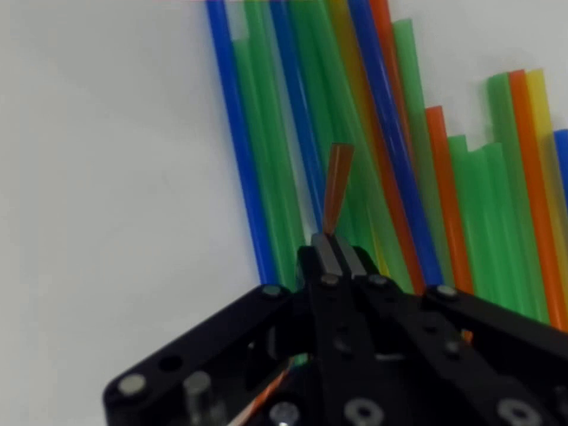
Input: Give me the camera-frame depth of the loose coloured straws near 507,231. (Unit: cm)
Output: 19 cm
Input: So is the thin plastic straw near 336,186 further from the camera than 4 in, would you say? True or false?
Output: true
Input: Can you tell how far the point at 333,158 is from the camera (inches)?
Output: 7 in
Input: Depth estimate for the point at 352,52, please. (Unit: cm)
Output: 18 cm
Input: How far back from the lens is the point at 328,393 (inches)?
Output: 3 in
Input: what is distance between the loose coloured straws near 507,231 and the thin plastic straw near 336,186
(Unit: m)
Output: 0.08 m
